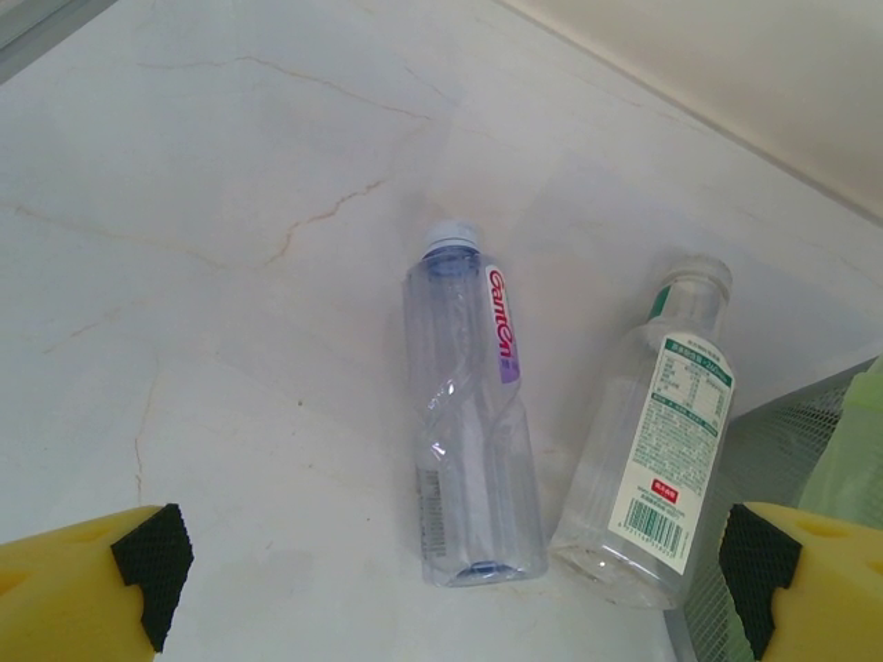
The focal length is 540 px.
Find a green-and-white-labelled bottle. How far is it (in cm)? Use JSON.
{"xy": [662, 455], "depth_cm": 24.3}
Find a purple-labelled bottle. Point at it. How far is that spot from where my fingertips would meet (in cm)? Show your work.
Where the fingertips would meet: pixel (451, 532), depth ≈ 9.4 cm
Purple-labelled bottle: pixel (469, 442), depth ≈ 24.3 cm
Forward = object depth − fingertip depth = 24.3 − 9.4 = 14.9 cm
Right of the fingertips ≈ 1.1 cm
Down from the fingertips ≈ 1.5 cm
Total distance = √(forward² + right² + down²) = √(14.9² + 1.1² + 1.5²) = 15.0 cm
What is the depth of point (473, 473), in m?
0.239
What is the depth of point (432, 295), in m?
0.276
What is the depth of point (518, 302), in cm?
33.3
